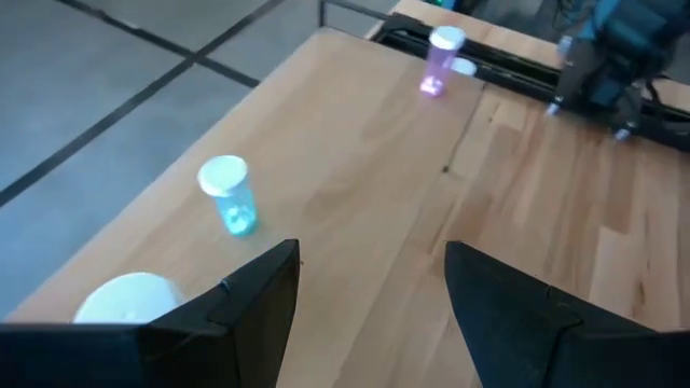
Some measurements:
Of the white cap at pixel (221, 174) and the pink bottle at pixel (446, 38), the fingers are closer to the white cap.
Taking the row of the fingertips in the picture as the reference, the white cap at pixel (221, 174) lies above it.
